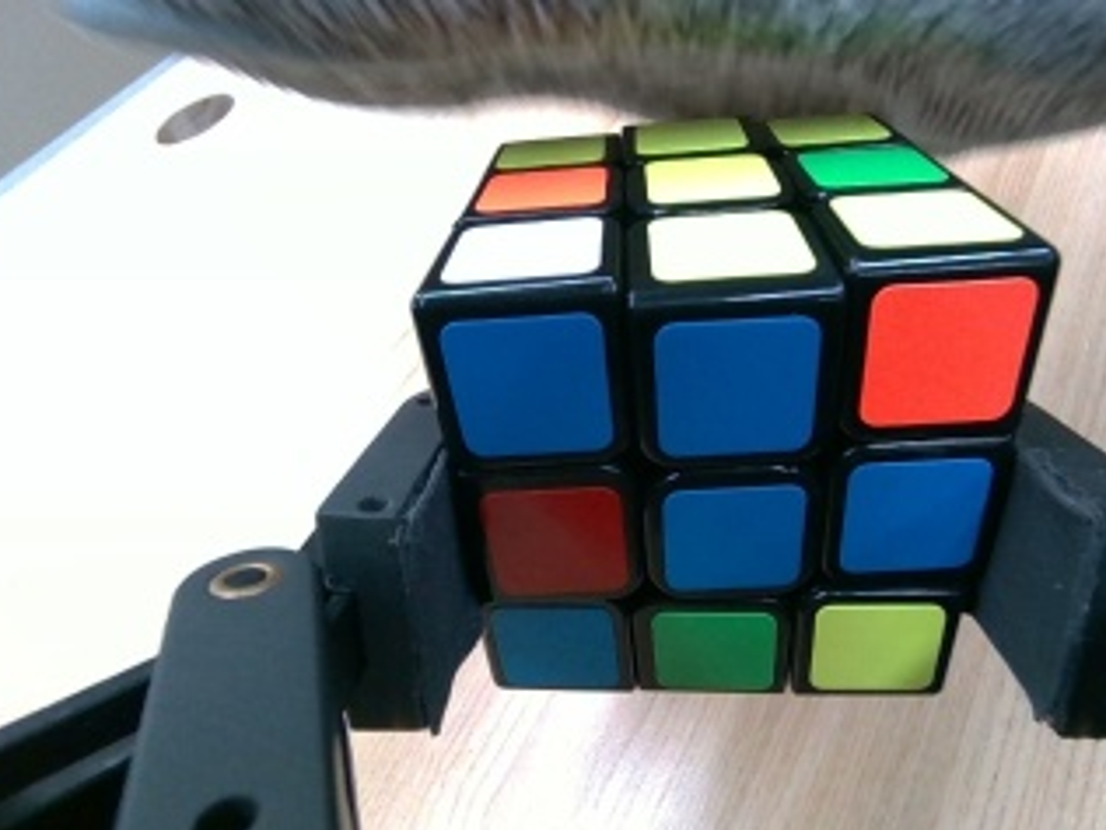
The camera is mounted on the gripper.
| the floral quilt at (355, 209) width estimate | floral quilt not found |
